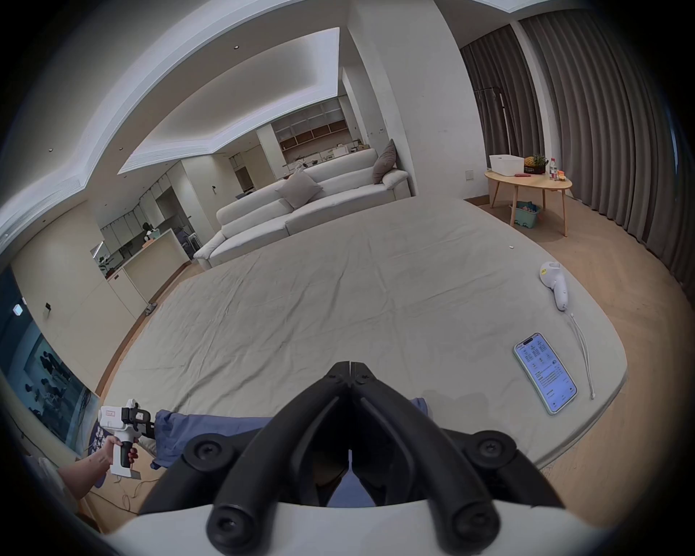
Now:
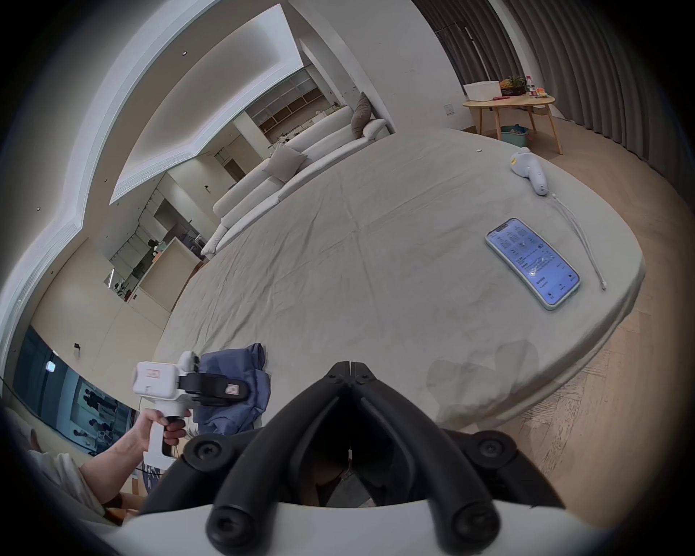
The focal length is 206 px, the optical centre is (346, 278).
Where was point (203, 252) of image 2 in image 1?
[196, 255]
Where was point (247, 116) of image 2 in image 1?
[271, 129]
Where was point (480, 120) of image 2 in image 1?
[495, 190]
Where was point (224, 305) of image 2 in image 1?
[226, 342]
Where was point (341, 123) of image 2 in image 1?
[363, 165]
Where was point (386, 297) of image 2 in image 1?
[426, 392]
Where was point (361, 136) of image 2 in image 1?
[379, 182]
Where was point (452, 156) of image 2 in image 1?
[486, 247]
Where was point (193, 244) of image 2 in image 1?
[186, 241]
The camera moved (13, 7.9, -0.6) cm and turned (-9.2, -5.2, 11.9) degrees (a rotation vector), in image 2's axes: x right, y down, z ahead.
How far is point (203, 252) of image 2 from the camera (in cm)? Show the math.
In image 1: (196, 255)
Lens distortion: too large to triangulate
Depth ≈ 229.1 cm
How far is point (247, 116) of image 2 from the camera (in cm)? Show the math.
In image 1: (271, 129)
Lens distortion: too large to triangulate
Depth ≈ 401.1 cm
